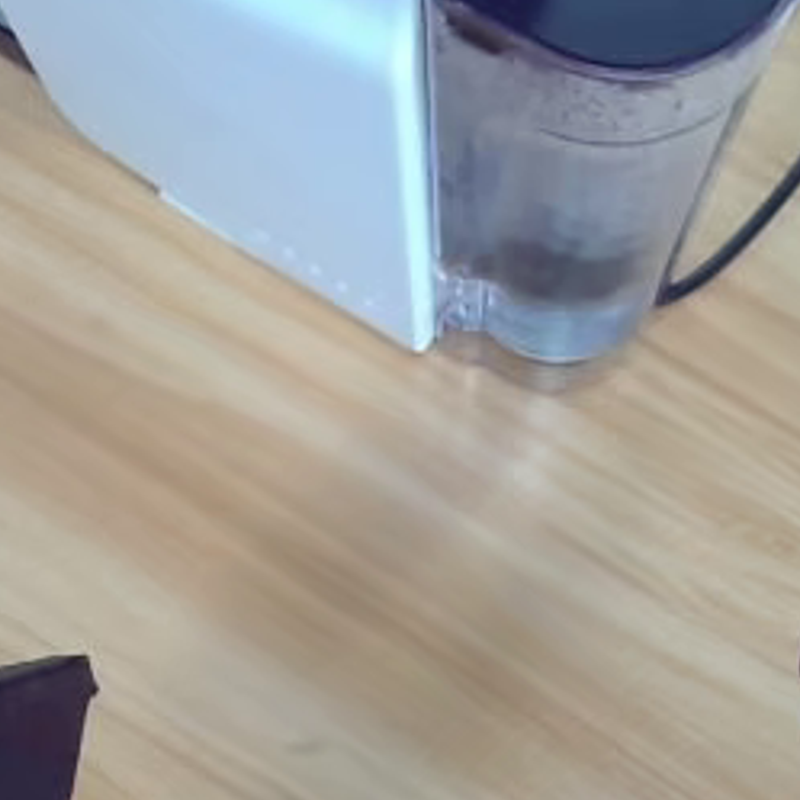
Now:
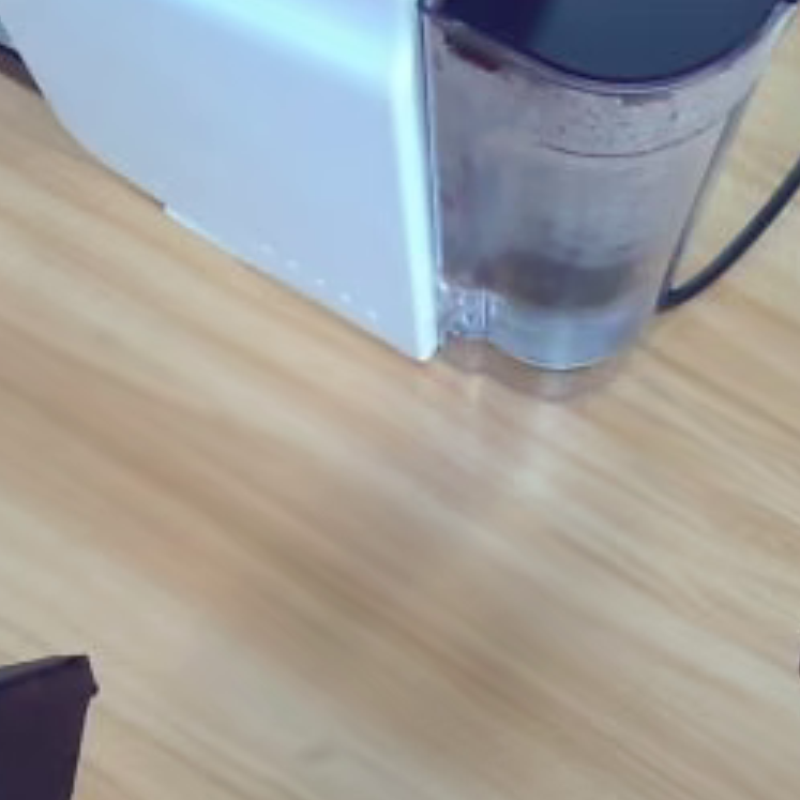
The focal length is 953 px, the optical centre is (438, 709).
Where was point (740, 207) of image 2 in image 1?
[741, 201]
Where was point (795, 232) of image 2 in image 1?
[795, 229]
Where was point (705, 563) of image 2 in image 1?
[700, 561]
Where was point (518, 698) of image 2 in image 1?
[511, 694]
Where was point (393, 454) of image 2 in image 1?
[388, 446]
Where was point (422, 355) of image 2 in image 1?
[418, 345]
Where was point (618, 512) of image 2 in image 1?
[614, 508]
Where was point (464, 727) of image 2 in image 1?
[456, 723]
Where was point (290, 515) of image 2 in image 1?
[283, 506]
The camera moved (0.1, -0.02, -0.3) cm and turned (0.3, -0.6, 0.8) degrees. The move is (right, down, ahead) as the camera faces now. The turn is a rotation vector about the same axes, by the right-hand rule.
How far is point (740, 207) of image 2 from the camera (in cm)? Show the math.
Same point in image 1: (741, 201)
Lens distortion: small
Without the rotation = (741, 201) rotated by (-0.3, 0.6, -0.8) degrees = (744, 201)
Parallax in y = 201 − 207 = -6 px, too small to triangulate
Depth by eye ≈ 37.9 cm
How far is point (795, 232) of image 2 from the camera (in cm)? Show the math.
Same point in image 1: (795, 229)
Lens distortion: small
Without the rotation = (795, 229) rotated by (-0.3, 0.6, -0.8) degrees = (799, 228)
Parallax in x = 799 − 795 = 4 px, too small to triangulate
Depth by eye ≈ 37.8 cm
